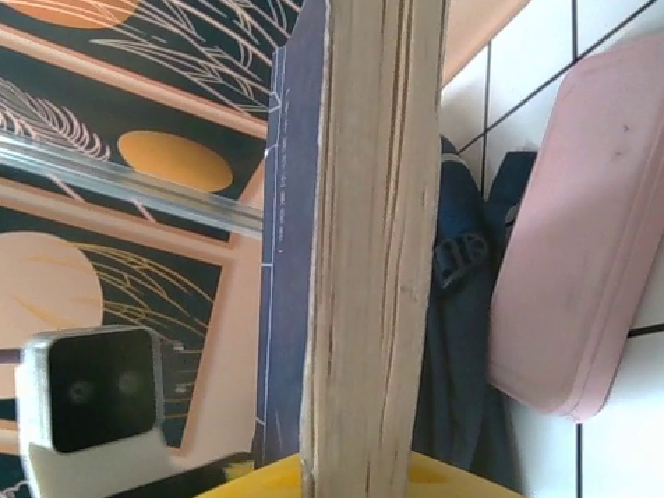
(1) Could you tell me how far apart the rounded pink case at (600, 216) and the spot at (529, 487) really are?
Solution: ~158 millimeters.
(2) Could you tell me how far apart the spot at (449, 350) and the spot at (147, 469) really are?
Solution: ~198 millimeters.
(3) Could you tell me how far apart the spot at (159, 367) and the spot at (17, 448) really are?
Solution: ~693 millimeters.
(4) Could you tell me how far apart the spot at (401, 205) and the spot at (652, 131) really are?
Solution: ~260 millimeters.
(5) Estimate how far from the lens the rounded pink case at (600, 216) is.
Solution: ~279 millimeters.
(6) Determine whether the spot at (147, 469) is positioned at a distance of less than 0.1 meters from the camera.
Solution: No.
